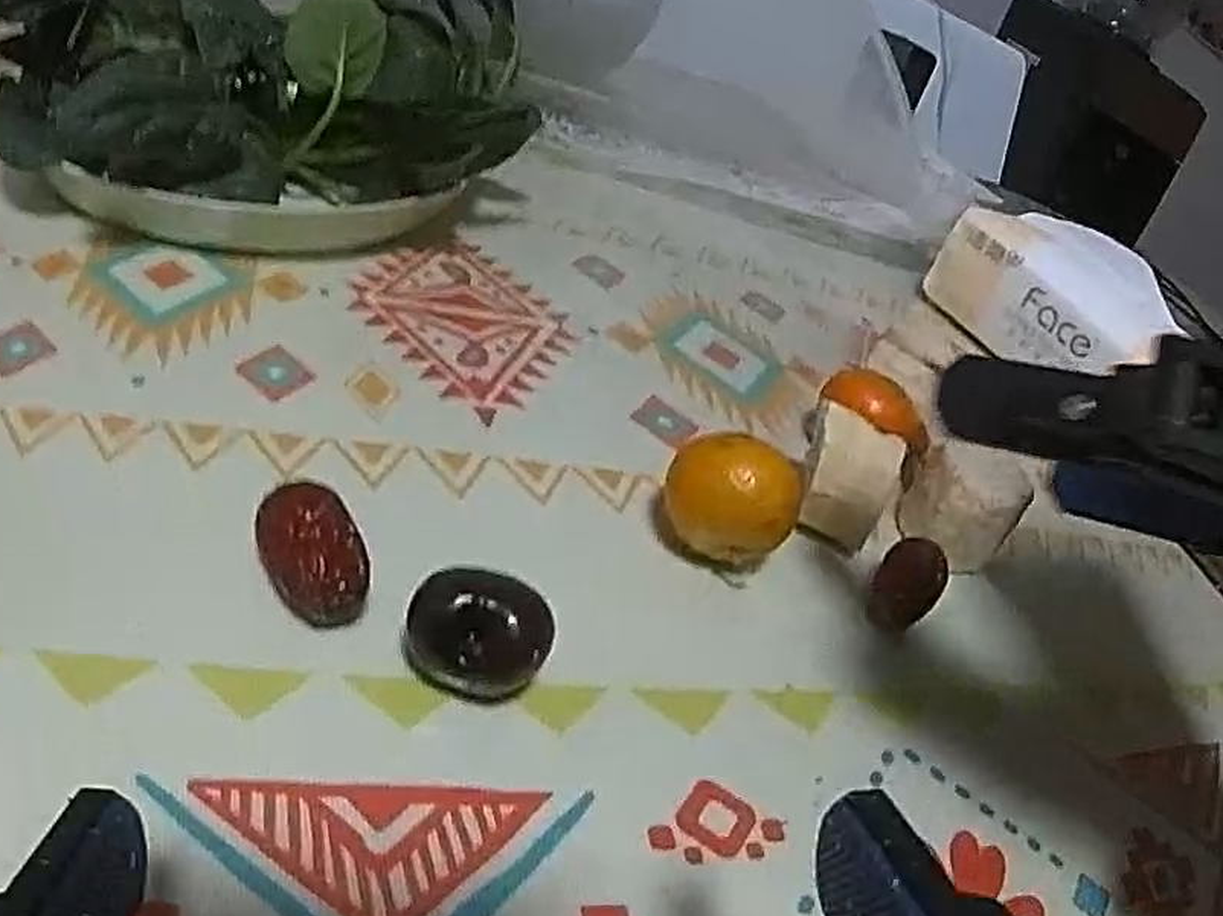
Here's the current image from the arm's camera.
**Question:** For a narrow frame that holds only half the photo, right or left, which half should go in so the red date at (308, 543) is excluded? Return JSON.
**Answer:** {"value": "right"}

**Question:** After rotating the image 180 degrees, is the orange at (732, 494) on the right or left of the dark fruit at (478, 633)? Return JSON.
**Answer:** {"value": "left"}

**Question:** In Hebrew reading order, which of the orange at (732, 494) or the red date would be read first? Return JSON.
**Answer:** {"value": "the orange"}

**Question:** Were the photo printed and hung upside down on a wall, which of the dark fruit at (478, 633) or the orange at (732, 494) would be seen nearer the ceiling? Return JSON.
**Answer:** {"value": "the dark fruit"}

